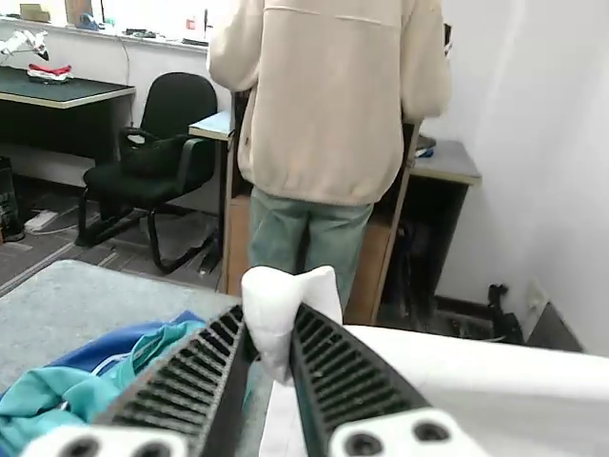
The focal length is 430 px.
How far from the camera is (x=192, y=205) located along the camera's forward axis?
8.400 feet

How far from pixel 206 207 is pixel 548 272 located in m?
1.754

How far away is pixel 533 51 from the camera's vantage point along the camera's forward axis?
1.674 meters

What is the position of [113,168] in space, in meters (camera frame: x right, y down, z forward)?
(-0.868, -0.279, 2.092)

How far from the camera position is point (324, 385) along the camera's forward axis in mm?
94

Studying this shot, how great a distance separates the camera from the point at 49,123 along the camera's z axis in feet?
7.763

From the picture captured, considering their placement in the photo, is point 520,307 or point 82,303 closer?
point 82,303

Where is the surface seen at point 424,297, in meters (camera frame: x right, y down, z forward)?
(0.645, 0.352, 2.138)

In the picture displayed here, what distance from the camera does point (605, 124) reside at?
1465mm

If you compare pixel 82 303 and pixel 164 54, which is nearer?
pixel 82 303

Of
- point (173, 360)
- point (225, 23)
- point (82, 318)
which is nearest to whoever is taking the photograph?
point (173, 360)

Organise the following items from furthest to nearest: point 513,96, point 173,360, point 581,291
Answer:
point 513,96 > point 581,291 > point 173,360

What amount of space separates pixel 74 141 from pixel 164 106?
1.873 ft

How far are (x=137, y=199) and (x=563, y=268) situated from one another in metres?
1.713

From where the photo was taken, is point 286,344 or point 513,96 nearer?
point 286,344

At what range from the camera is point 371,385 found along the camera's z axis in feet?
0.301

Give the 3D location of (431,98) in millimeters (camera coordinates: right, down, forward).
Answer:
(341, -316, 1077)

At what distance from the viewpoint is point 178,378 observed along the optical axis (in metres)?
0.093

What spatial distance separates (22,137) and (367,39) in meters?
2.229

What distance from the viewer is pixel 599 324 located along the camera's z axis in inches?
52.13

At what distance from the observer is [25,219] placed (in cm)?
236.8

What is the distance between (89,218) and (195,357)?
8.454ft

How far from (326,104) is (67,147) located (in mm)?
1936
